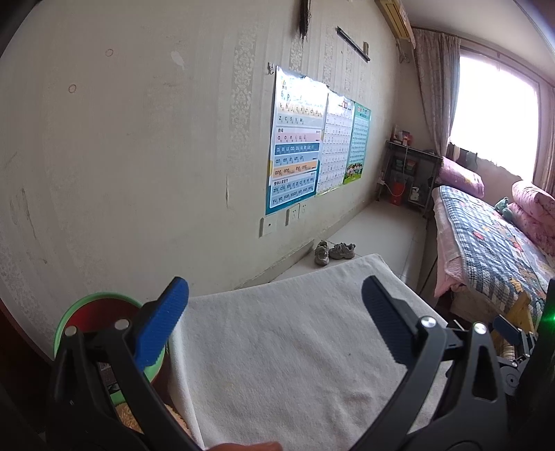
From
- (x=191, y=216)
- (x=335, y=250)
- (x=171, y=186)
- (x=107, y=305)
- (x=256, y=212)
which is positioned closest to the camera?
(x=107, y=305)

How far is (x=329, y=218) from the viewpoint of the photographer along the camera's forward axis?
4.731 ft

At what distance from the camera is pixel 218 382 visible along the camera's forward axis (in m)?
0.242

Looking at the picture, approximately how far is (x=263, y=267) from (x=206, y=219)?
1.511 ft

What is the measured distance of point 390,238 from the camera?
1.599 metres

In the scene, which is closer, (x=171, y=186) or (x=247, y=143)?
(x=171, y=186)

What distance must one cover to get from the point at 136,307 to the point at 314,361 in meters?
0.337

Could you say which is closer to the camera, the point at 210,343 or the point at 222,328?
the point at 210,343

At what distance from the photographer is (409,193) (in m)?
2.264

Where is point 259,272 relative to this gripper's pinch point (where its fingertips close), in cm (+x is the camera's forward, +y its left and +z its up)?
(87.9, 7.8, -22.8)

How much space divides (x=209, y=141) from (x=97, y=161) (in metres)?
0.318

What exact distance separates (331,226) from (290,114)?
3.122ft

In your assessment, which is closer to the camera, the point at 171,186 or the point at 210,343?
the point at 210,343

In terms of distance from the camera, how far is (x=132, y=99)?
345 millimetres

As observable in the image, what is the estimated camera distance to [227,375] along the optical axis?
255 mm

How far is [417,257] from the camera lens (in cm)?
136.1

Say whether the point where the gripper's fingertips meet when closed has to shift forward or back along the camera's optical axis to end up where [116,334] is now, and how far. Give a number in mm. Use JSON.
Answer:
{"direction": "back", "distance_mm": 75}

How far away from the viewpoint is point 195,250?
0.662 meters

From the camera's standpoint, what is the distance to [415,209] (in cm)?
224.7

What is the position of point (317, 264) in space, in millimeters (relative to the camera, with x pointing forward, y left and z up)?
(1259, -250, -283)

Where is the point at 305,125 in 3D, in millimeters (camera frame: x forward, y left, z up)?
(874, -130, 407)

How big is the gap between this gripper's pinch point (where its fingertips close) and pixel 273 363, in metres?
0.251

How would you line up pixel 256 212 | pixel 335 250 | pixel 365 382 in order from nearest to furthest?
pixel 365 382 → pixel 256 212 → pixel 335 250

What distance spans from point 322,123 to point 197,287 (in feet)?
3.044

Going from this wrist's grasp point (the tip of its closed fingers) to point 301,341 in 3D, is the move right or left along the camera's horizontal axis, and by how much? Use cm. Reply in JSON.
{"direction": "right", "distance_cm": 4.6}

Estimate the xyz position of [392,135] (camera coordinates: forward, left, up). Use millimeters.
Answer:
(2272, -1477, 1043)

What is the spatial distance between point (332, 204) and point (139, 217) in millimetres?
1205
